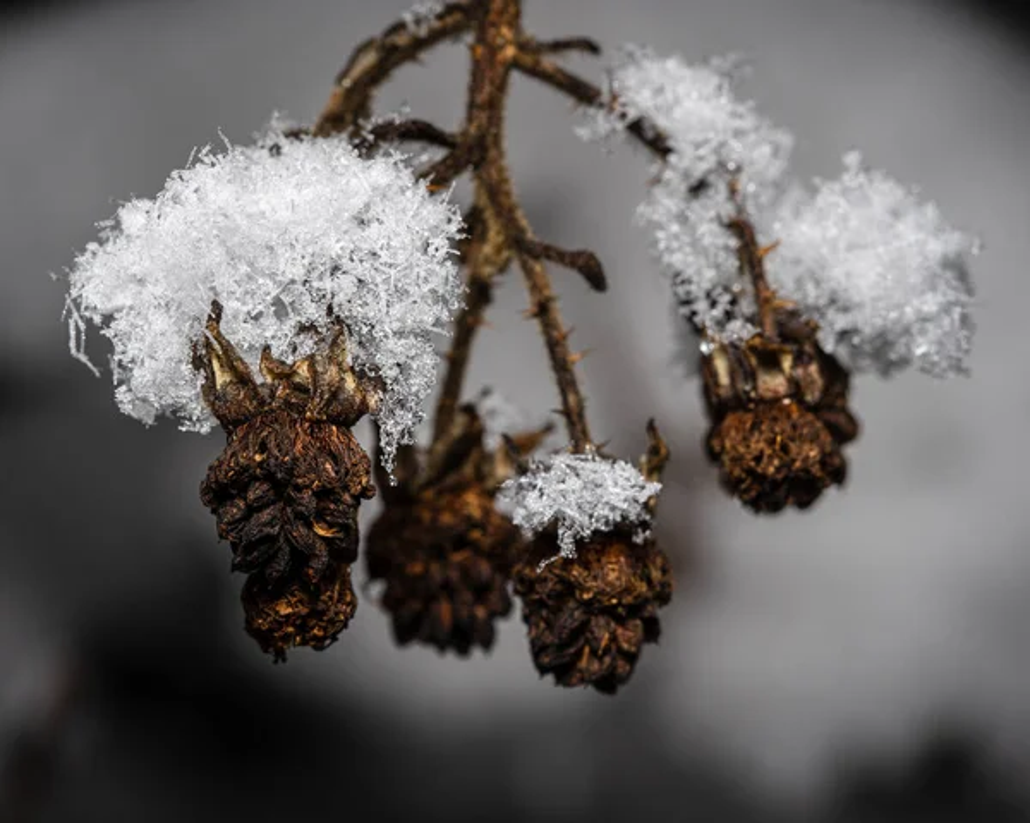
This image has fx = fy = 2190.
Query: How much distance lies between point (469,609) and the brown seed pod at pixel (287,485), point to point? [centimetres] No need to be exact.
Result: 4 cm
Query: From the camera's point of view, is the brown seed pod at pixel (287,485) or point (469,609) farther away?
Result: point (469,609)
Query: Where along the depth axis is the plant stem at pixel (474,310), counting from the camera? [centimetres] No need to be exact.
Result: 16 cm
